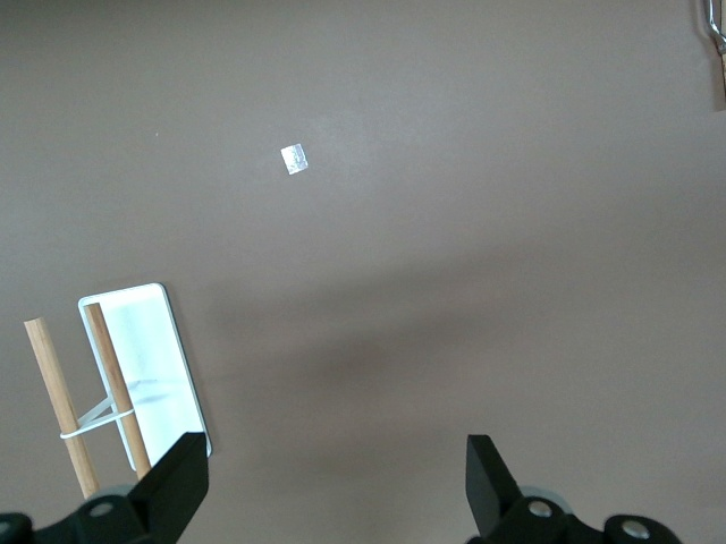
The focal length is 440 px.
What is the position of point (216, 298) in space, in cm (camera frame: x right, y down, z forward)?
(-18.4, 2.7, 53.8)

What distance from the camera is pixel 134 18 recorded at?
0.481 meters

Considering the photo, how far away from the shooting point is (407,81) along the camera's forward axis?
49.5cm

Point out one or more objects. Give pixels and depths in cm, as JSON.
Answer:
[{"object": "white tray", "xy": [154, 350], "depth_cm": 54.8}]

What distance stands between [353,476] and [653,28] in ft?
2.127

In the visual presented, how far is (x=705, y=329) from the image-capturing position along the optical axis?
0.553 metres

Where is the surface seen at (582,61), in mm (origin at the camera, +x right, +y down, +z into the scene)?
(245, -244, 494)

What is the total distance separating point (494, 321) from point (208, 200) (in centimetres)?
37.7

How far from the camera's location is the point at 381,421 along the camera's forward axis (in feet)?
1.870

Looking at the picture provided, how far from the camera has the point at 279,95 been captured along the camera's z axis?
497 mm

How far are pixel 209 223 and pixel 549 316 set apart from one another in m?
0.432

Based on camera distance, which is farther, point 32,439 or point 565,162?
point 32,439

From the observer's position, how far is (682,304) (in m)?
0.547

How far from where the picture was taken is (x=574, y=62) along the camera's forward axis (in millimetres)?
494

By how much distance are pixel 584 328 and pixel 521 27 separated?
364 mm

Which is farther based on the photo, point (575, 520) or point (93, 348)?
point (93, 348)

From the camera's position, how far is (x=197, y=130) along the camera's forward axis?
0.503m

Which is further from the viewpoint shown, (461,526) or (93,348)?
(461,526)
